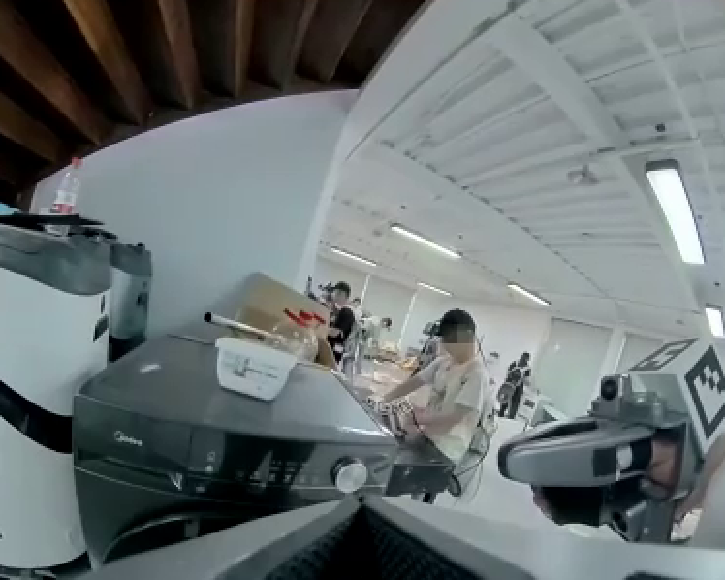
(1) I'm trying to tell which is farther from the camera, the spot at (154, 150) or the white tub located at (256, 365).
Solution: Probably the spot at (154, 150).
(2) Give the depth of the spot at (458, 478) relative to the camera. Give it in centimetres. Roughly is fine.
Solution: The camera is 142 centimetres from the spot at (458, 478).
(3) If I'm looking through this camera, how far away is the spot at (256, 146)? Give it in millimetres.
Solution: That's 1706 millimetres.
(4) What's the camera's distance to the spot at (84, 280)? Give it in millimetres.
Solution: It's about 522 millimetres away.
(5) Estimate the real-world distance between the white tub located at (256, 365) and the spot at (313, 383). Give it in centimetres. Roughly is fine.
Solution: Estimated: 27 centimetres.
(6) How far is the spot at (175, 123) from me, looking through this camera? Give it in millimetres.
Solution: Its depth is about 1467 millimetres.
